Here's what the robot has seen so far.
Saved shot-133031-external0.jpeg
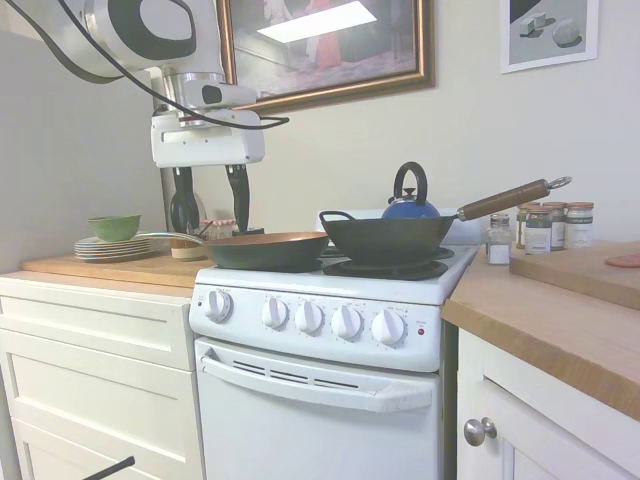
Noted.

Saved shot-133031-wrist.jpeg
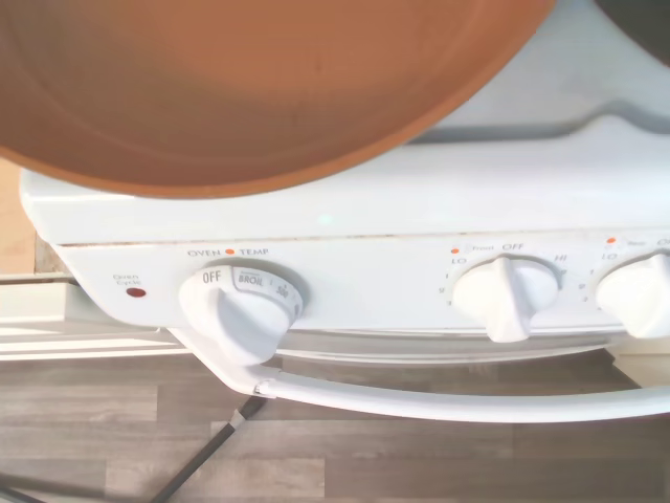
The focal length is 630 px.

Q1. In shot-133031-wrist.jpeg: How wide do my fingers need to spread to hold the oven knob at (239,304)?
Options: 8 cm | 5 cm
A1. 5 cm

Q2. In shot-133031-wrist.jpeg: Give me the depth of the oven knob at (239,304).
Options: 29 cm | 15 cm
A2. 29 cm

